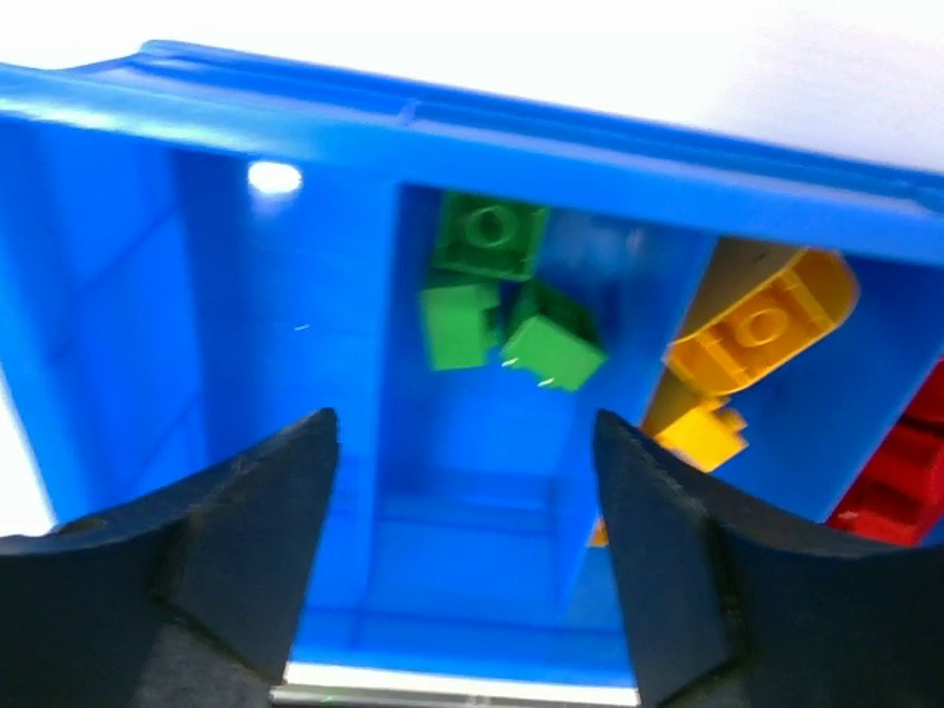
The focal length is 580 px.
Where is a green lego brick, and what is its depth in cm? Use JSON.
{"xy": [490, 236], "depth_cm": 18.9}
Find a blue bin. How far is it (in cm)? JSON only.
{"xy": [188, 309], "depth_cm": 22.2}
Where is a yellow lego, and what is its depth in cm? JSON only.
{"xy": [772, 298], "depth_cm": 18.0}
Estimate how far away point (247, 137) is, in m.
0.112
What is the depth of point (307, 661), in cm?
21.6
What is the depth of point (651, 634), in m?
0.100
